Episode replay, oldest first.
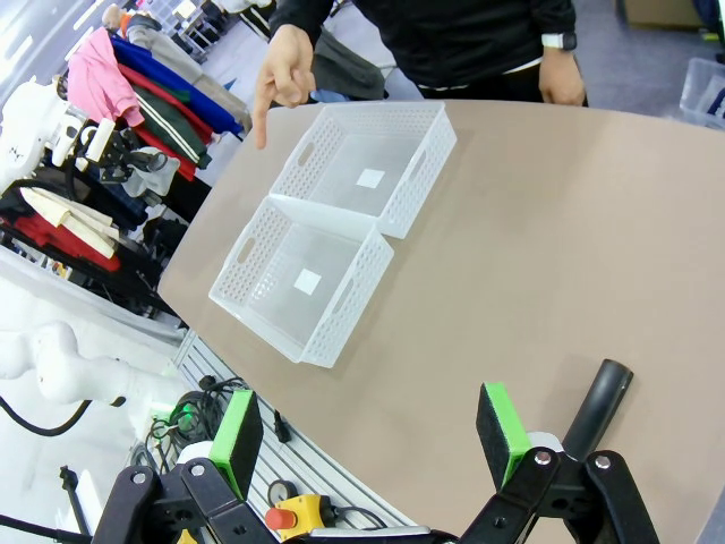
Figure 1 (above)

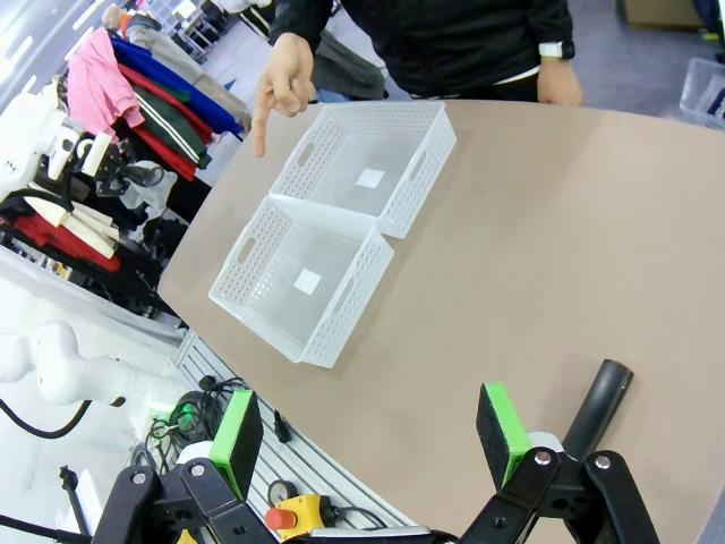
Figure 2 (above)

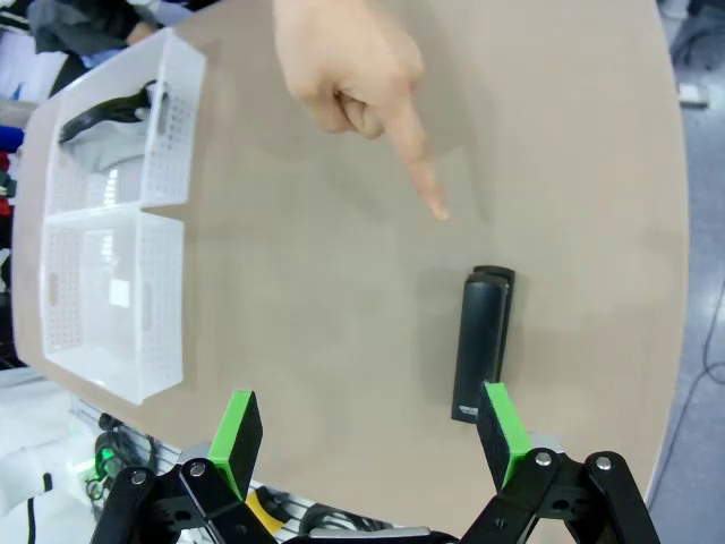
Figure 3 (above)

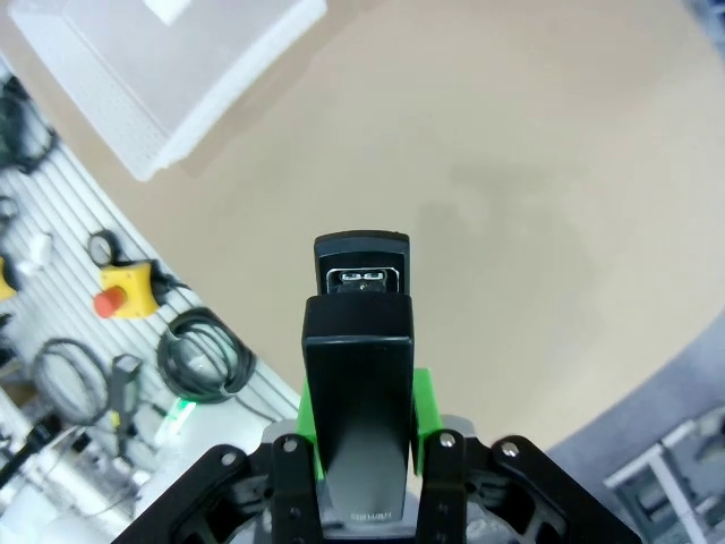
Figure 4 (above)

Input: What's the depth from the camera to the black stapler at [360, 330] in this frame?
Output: 9.4 centimetres
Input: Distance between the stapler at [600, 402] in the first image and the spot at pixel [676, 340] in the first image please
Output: 11.7 centimetres
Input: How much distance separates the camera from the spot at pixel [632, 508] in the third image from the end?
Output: 7.0 centimetres
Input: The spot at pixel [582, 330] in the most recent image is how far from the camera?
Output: 37.8 centimetres
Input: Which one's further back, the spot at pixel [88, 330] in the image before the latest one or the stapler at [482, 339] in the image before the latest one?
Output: The spot at pixel [88, 330] in the image before the latest one
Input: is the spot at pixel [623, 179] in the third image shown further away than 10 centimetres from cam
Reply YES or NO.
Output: YES
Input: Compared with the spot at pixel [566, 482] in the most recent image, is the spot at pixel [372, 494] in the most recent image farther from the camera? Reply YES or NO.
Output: YES
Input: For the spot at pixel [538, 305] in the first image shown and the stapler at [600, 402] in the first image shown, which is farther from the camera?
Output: The spot at pixel [538, 305] in the first image shown
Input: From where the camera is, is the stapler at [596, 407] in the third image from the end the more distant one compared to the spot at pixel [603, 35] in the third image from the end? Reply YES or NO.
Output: NO
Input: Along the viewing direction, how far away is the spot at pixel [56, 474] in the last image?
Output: 61.9 centimetres
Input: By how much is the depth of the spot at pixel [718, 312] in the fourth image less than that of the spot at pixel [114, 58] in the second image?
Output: 108.7 centimetres
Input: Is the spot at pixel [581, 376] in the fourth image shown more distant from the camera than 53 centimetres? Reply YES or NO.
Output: NO
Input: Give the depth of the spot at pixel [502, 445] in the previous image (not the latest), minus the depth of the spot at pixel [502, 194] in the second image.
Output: -42.5 centimetres
